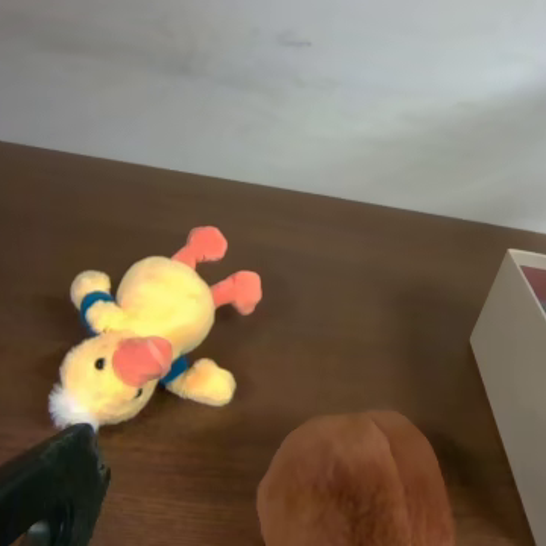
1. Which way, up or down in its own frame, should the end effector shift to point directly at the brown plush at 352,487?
Down
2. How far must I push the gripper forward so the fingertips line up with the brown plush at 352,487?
Roughly 63 millimetres
